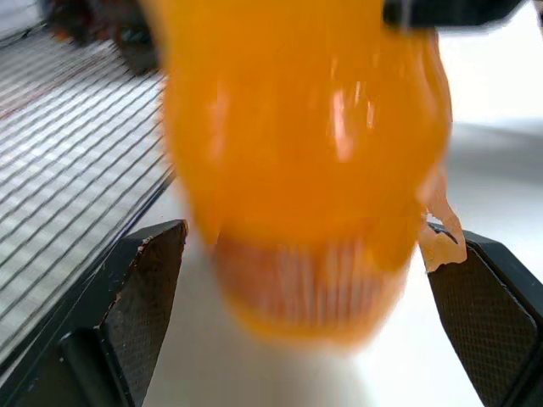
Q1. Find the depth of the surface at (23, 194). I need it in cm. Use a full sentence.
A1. The distance between the lens and the surface at (23, 194) is 19.5 cm.

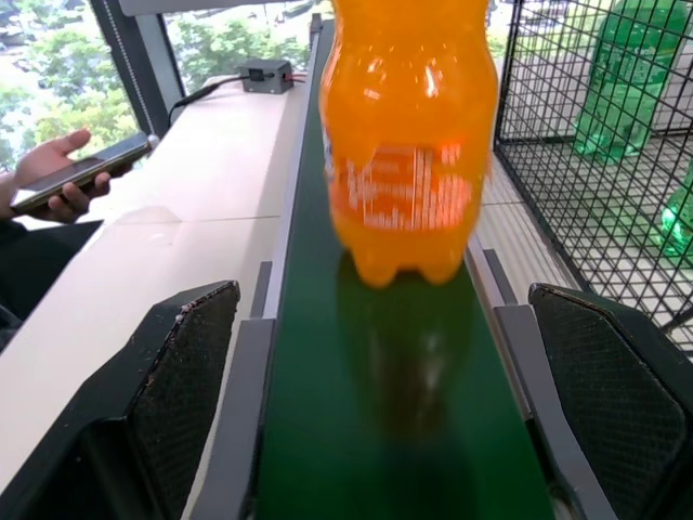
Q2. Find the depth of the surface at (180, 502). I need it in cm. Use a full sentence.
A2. The distance between the lens and the surface at (180, 502) is 6.6 cm.

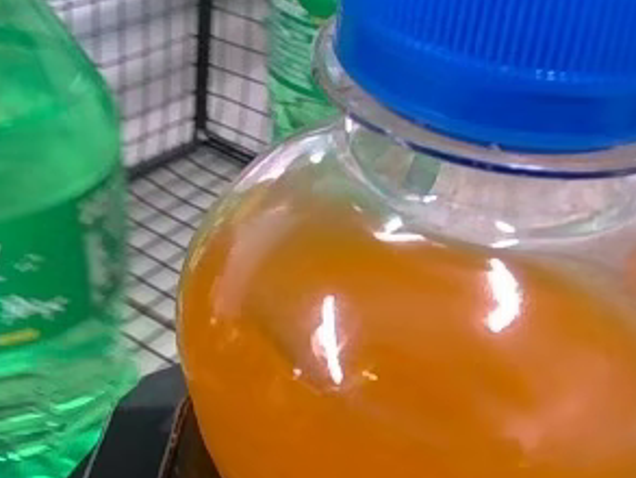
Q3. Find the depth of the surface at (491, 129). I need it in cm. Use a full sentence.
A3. The distance between the lens and the surface at (491, 129) is 6.2 cm.

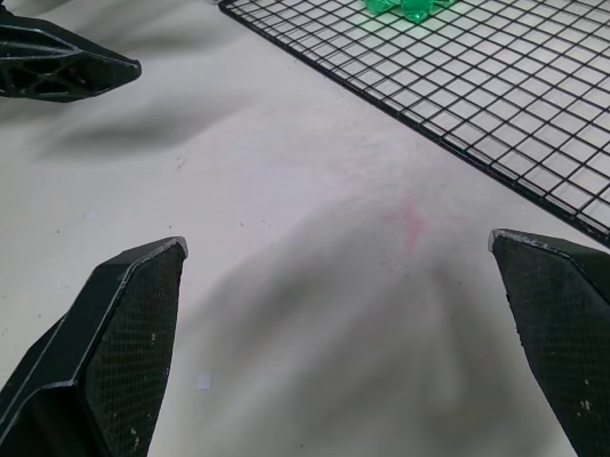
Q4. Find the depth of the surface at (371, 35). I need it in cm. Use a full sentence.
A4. The distance between the lens and the surface at (371, 35) is 25.4 cm.

